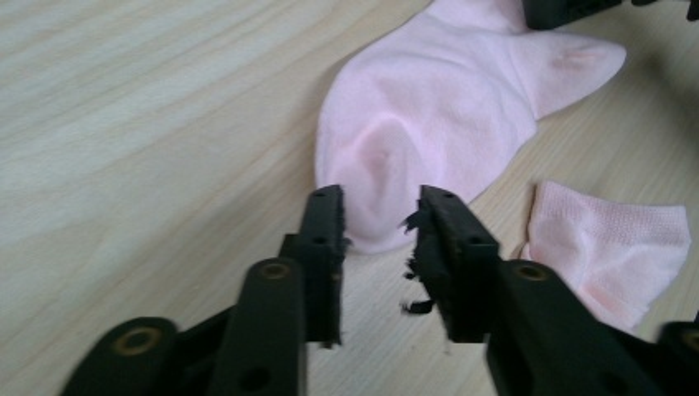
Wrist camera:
[INFO] pixel of the sock: (437,124)
[INFO] the spot at (98,271) z distance from camera (inches): 4.1
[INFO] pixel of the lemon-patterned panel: Not visible.
